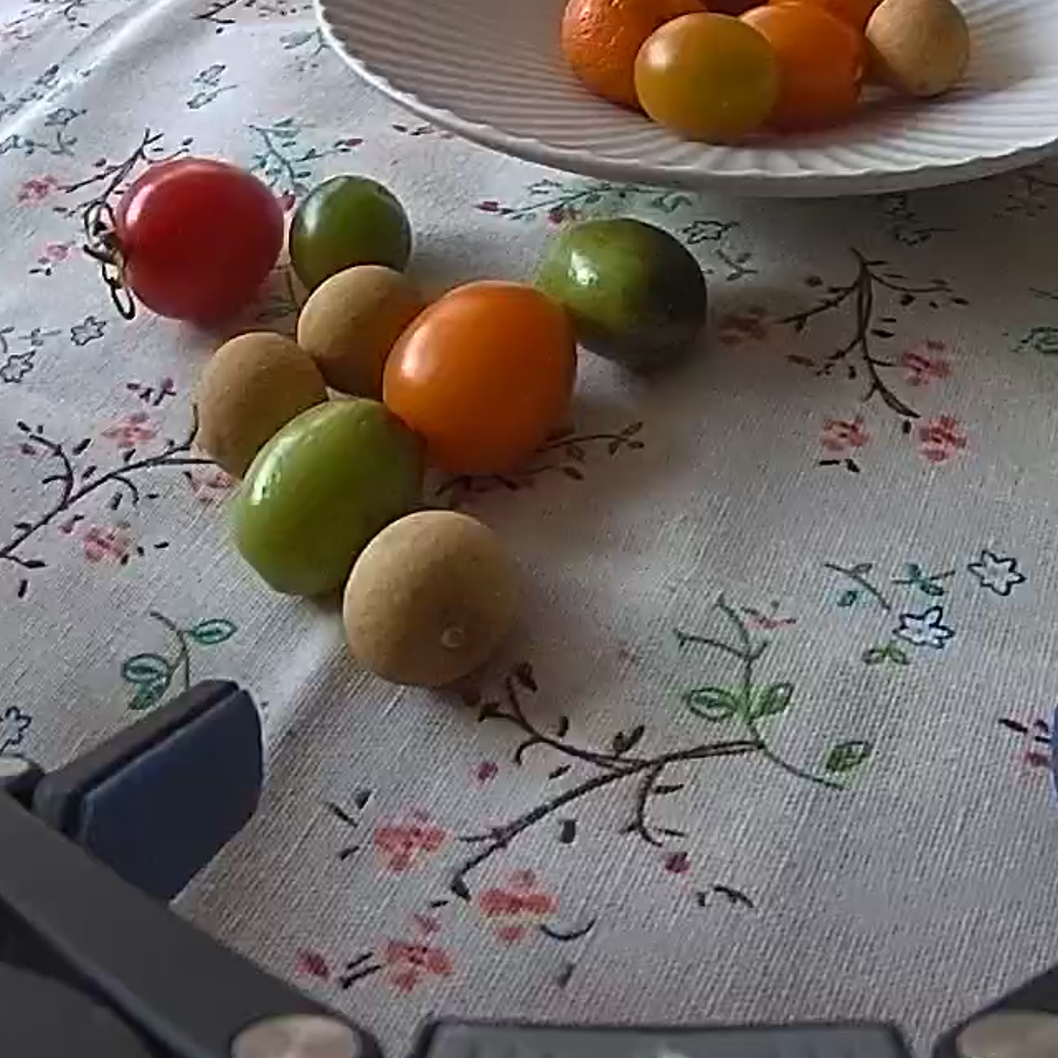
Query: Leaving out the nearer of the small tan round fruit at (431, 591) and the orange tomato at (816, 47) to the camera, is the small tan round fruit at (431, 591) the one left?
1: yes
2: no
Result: 2
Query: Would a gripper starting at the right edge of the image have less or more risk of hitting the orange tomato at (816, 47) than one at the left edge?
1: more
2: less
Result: 1
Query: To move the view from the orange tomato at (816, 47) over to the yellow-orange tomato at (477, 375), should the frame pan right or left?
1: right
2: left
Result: 2
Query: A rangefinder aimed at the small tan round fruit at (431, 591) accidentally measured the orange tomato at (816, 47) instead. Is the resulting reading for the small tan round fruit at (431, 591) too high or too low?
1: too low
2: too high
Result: 2
